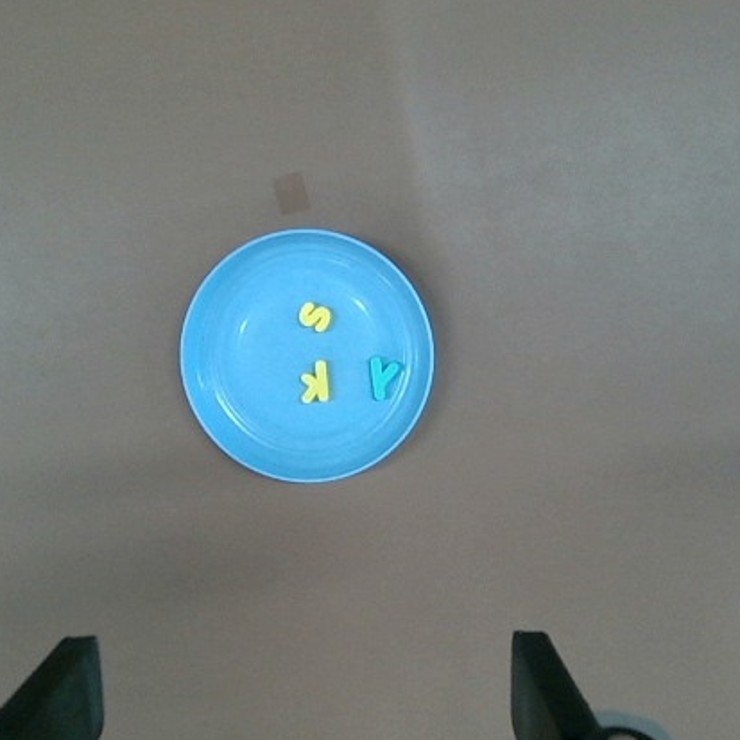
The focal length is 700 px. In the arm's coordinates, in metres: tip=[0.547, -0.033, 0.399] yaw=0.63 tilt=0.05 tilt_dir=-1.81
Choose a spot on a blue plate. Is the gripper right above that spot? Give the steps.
Blue plate: pixel (224, 427)
Going straight down, the gripper lands at: (361, 400)
Gap right in the picture ≈ -0.110 m
Gap up in the picture ≈ -0.019 m
Picture right, in the arm's axes = (cos(yaw), sin(yaw)) = (cos(0.63), sin(0.63)) = (0.808, 0.589)
Picture up, in the arm's axes = (-sin(yaw), cos(yaw)) = (-0.589, 0.808)
Move = gap right × picture right + gap up × picture up = -0.110 × (0.808, 0.589) + (-0.019) × (-0.589, 0.808) = (-0.078, -0.080) m
New position = tip + move = (0.547, -0.033) + (-0.078, -0.080) = (0.469, -0.113) m
Length of the move = √((-0.078)² + (-0.080)²) = 0.112 m
Lined up (within 0.02 m)? 0.112 ≥ 0.02, so no
